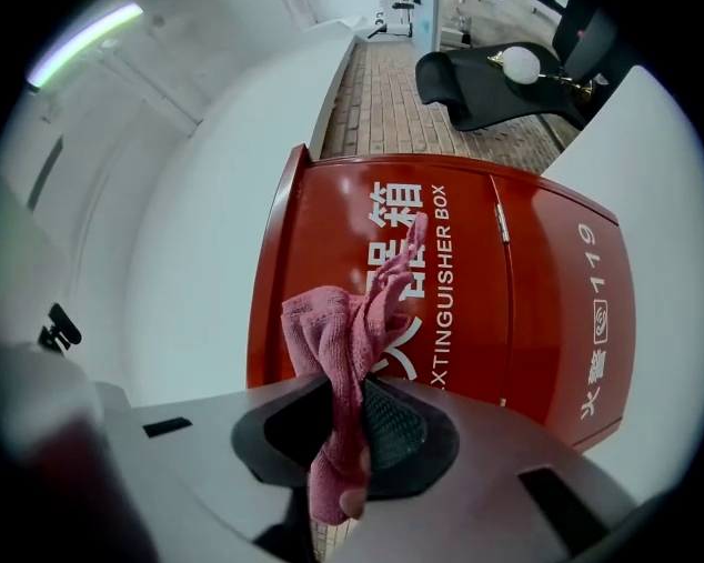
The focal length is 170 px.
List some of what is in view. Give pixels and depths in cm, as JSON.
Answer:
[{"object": "red fire extinguisher box", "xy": [498, 298], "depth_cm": 10.3}, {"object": "pink cloth", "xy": [344, 331], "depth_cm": 9.7}]

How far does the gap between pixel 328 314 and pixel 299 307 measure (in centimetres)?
2.0

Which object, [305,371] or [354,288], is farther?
[354,288]

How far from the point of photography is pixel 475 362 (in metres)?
0.098

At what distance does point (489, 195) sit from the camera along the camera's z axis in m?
0.118

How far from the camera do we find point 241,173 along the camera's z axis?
52.2 centimetres

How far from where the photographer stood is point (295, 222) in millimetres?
139

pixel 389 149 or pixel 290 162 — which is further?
pixel 389 149

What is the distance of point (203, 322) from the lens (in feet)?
1.472

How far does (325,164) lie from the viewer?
148 mm

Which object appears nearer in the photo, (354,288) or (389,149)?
(354,288)

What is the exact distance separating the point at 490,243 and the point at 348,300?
12.1cm

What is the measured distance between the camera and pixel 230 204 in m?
0.503

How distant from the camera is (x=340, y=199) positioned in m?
0.137

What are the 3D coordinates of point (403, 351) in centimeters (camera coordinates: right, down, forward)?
(3.6, 4.8, 10.8)

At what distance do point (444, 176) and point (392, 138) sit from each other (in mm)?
671

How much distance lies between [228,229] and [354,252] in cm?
57.7

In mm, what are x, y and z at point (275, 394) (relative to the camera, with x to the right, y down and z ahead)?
(-36, 53, 65)
